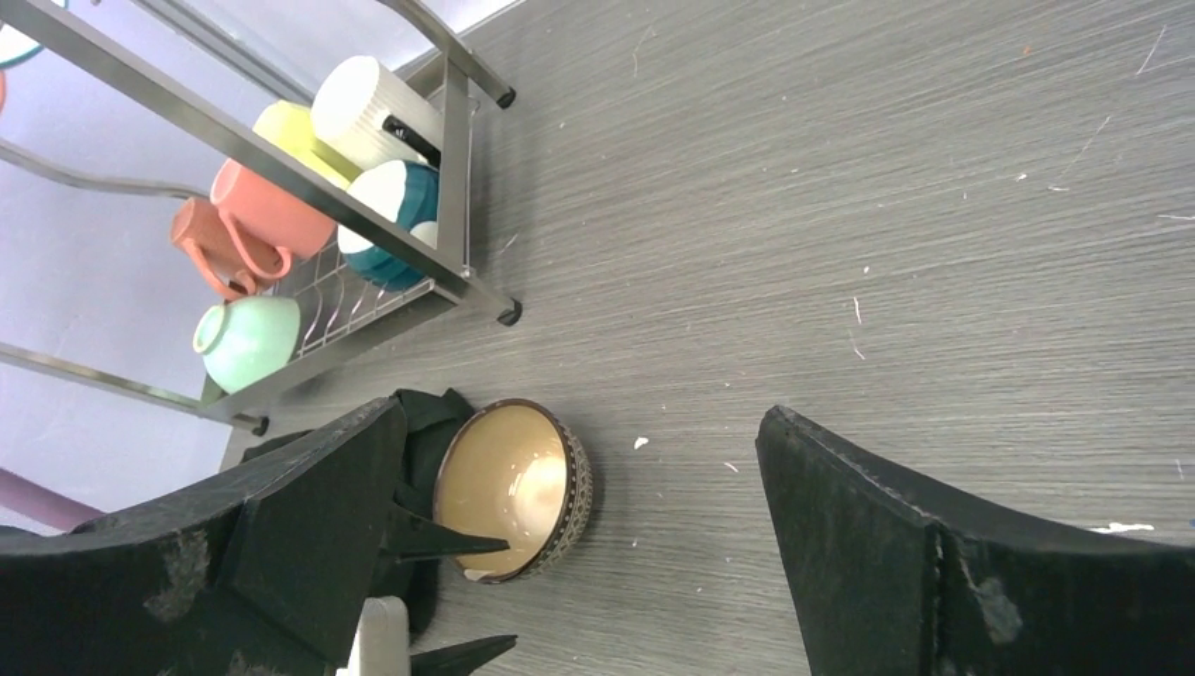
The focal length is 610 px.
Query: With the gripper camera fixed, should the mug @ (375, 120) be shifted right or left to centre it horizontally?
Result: Right.
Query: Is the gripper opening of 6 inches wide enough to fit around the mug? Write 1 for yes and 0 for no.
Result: 1
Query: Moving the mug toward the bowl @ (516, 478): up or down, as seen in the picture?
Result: Down.
